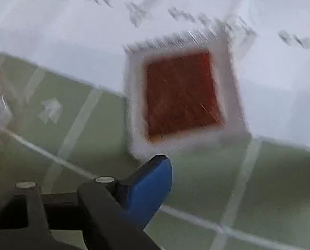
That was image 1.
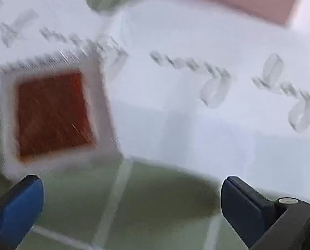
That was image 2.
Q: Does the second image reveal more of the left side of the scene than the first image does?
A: no
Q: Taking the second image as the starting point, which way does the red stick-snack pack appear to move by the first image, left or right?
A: right
